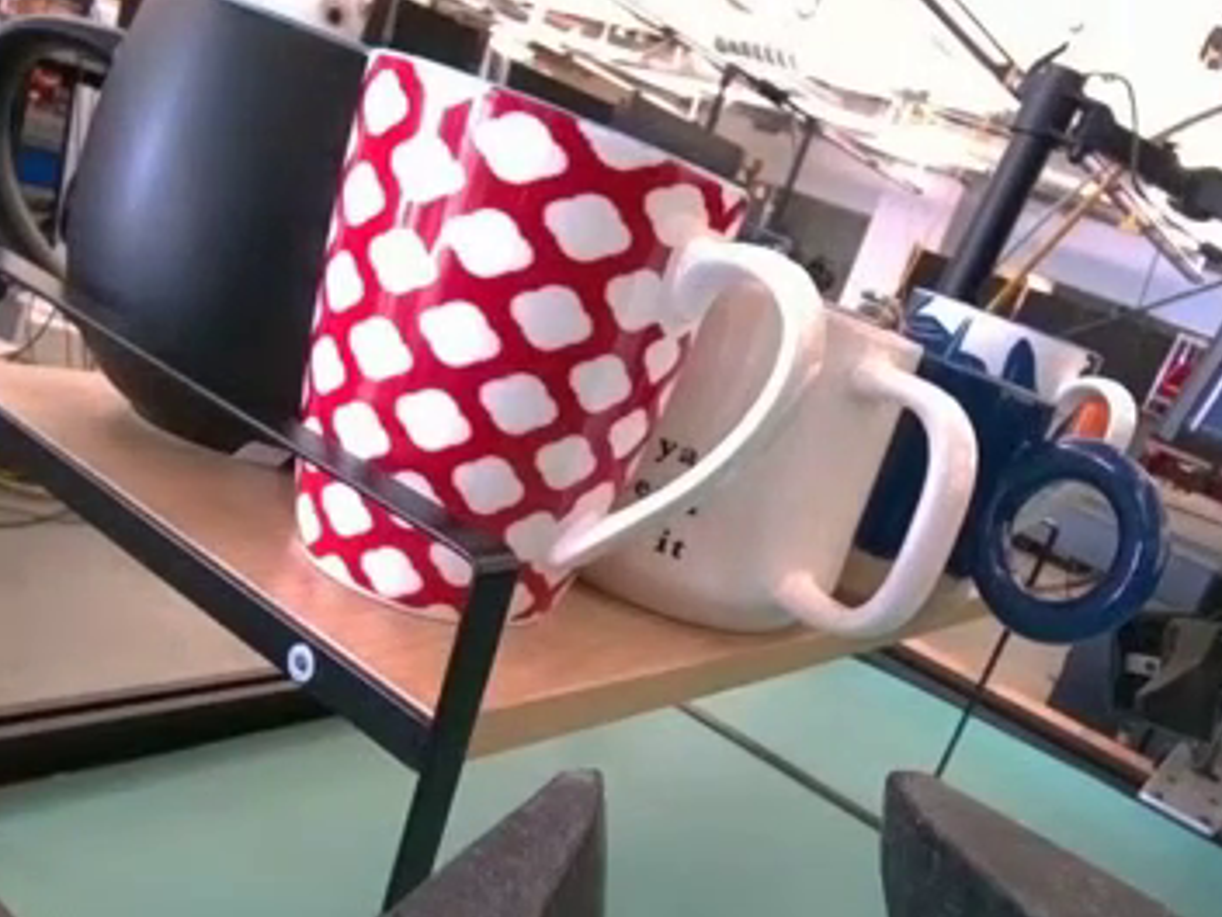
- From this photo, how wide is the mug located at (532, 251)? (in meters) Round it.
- Around 0.10 m
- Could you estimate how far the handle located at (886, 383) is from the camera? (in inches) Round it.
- Around 11 in
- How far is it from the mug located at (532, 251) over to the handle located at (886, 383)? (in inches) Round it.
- Around 4 in
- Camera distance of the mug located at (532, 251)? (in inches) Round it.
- Around 8 in
